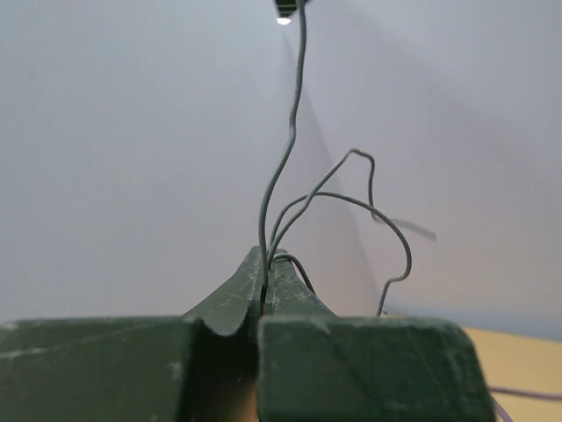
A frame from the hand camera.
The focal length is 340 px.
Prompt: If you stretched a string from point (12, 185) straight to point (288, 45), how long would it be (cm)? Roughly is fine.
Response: roughly 65 cm

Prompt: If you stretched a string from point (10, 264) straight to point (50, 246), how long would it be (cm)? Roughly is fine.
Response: roughly 5 cm

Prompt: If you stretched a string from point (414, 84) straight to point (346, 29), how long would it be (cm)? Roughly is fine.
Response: roughly 22 cm

